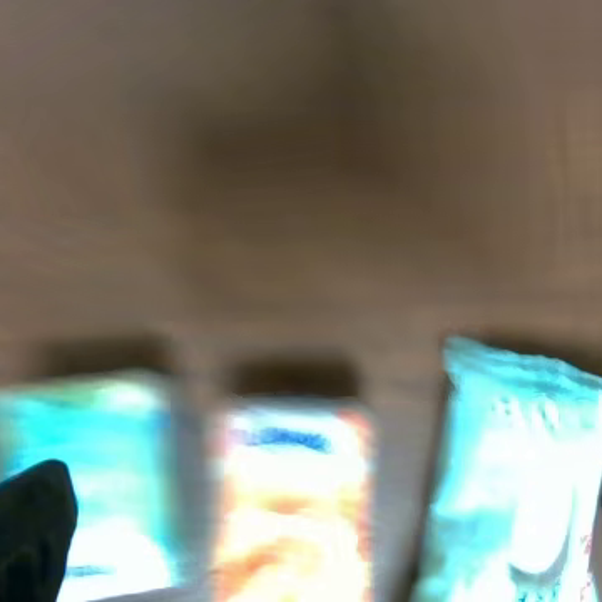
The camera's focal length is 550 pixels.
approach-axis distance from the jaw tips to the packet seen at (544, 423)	8.4 cm
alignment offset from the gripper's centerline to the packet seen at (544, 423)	Right: 7.5 cm and down: 5.2 cm
